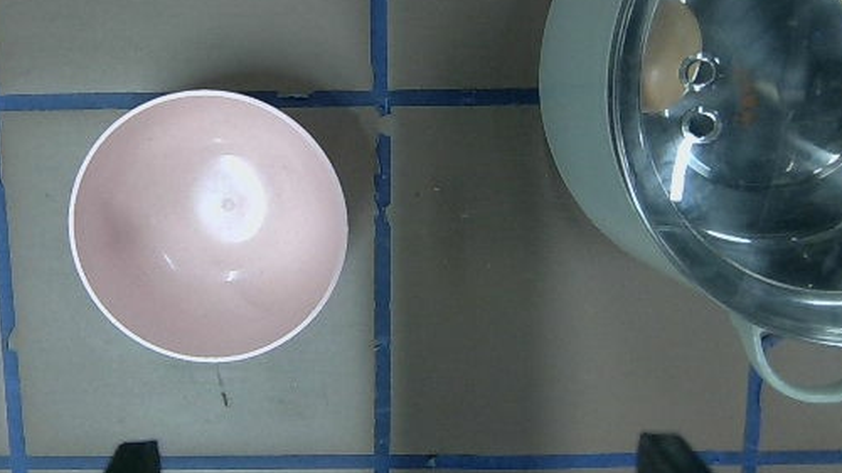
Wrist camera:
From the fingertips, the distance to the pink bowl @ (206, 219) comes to 32.7 cm.
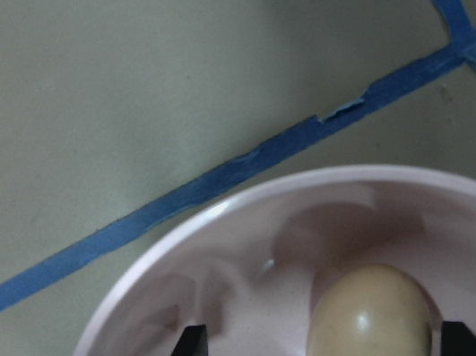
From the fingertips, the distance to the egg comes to 2.9 cm.
